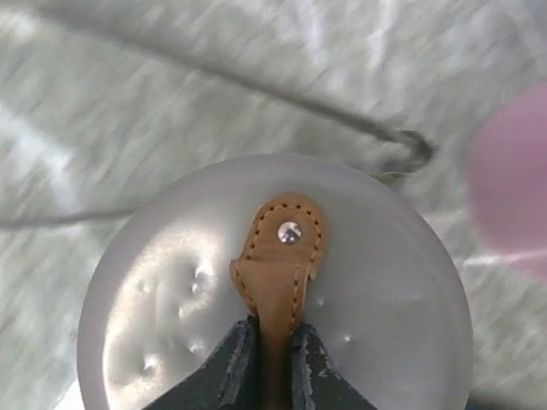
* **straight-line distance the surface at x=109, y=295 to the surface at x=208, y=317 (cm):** 2.6
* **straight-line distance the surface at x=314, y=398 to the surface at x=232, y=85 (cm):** 24.7
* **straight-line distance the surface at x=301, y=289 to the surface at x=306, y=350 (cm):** 2.4
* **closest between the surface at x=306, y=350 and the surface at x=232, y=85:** surface at x=306, y=350
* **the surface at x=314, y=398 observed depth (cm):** 9.3
